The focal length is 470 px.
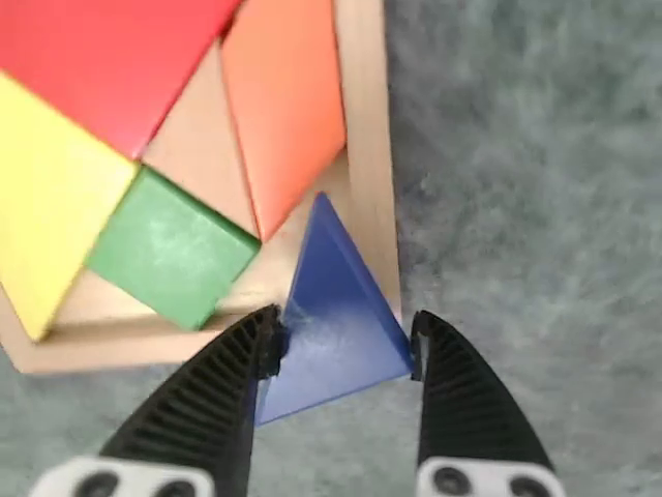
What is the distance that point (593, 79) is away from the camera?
0.12 metres

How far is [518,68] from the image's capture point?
0.12 metres

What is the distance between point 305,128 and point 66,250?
0.252 feet

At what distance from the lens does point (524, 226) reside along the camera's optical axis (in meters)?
0.14

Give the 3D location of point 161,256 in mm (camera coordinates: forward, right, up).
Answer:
(136, -47, -4)

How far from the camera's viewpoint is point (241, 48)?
109 millimetres

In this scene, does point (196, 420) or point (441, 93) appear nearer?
point (196, 420)

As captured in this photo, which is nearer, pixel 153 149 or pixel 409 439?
pixel 153 149

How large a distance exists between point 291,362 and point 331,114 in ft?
0.21

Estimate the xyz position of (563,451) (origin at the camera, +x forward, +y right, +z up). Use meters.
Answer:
(0.177, 0.089, -0.078)

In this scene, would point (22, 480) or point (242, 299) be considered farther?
point (22, 480)

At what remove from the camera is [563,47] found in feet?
0.37

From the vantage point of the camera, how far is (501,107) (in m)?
0.12

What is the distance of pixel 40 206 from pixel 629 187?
0.16 meters

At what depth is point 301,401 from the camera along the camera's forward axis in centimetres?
12.7

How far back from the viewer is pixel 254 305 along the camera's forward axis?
15.3cm

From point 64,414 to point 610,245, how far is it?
19.7 cm
